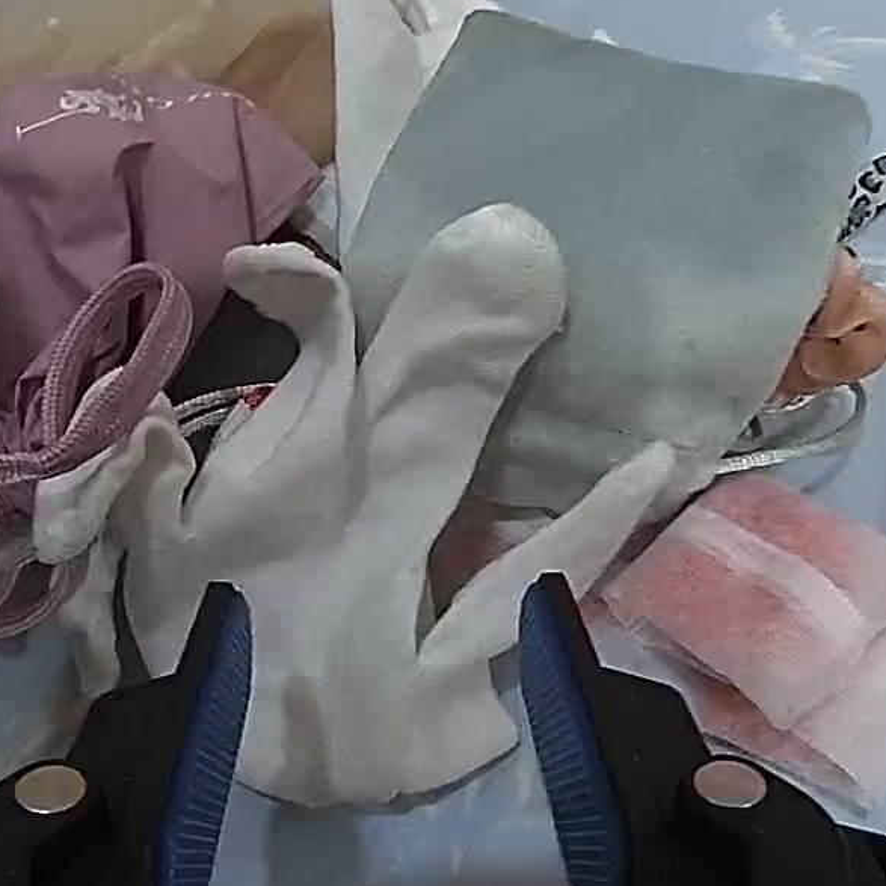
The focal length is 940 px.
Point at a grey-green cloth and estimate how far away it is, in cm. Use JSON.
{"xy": [621, 219], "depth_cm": 14.0}
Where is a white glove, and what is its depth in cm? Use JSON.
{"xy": [379, 461], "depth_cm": 14.9}
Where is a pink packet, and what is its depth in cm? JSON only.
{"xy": [802, 642], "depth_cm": 13.3}
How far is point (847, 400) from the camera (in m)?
0.184
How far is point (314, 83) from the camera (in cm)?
20.9
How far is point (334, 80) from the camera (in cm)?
20.6
